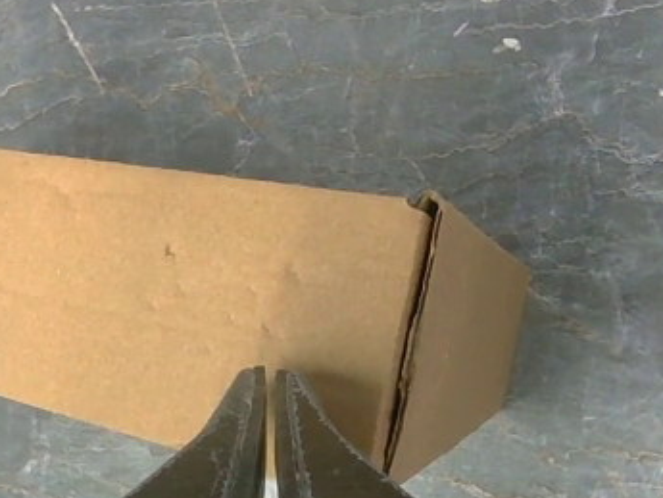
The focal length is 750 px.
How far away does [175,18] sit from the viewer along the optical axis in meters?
0.39

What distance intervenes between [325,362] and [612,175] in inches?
7.99

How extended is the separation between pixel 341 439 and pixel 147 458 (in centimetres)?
29.1

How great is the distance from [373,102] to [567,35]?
0.281ft

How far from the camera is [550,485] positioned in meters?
0.30

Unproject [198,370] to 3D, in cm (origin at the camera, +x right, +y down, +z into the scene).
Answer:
(-2.8, 2.6, 15.9)

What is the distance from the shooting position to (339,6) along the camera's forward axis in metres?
0.36

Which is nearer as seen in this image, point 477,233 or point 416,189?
point 477,233

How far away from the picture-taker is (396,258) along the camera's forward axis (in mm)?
148

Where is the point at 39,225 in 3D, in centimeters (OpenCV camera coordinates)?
(-7.1, -0.6, 17.8)

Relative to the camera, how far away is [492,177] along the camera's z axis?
32.6 cm

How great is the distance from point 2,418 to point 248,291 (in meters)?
0.31

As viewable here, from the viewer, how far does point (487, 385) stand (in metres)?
0.27

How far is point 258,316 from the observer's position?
6.13 inches

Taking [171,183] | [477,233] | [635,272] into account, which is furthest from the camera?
[635,272]

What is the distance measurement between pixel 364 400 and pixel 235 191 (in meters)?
0.05

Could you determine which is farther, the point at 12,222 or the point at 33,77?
the point at 33,77

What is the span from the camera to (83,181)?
0.17 m

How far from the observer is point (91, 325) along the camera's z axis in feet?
0.55

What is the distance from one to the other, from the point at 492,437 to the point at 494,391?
4.1 cm

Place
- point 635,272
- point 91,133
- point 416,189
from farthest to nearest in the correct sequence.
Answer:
point 91,133, point 416,189, point 635,272

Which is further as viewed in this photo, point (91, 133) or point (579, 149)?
point (91, 133)

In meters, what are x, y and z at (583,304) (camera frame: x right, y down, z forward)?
(0.101, 0.023, 0.309)
